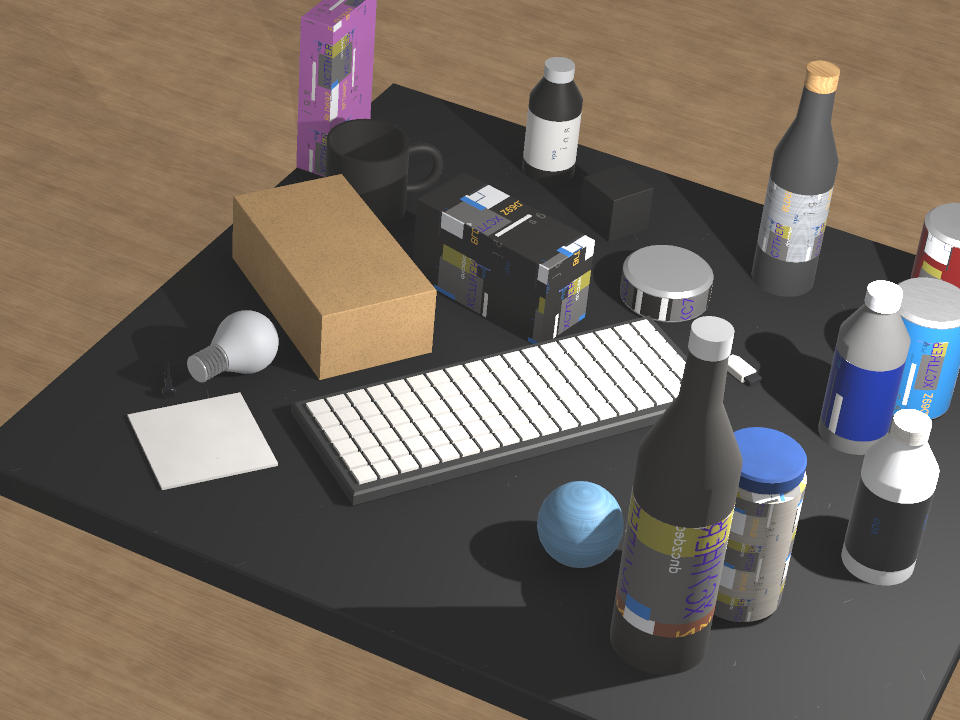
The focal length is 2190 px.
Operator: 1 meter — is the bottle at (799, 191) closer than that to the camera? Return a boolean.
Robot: false
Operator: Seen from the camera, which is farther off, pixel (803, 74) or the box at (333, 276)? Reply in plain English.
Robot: Checking pixel (803, 74) against the box at (333, 276), the farther from the camera turns out to be pixel (803, 74).
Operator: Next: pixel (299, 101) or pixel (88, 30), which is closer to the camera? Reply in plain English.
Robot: Out of pixel (299, 101) and pixel (88, 30), closest to the camera is pixel (299, 101).
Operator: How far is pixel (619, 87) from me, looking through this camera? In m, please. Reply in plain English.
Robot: Pixel (619, 87) has a depth from the camera of 3.75 meters.
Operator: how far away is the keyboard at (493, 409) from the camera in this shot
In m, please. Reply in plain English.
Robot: The scene depth at the keyboard at (493, 409) is 1.89 meters.
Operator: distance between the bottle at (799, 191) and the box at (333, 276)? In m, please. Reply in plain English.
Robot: From the bottle at (799, 191) to the box at (333, 276) it is 0.44 meters.
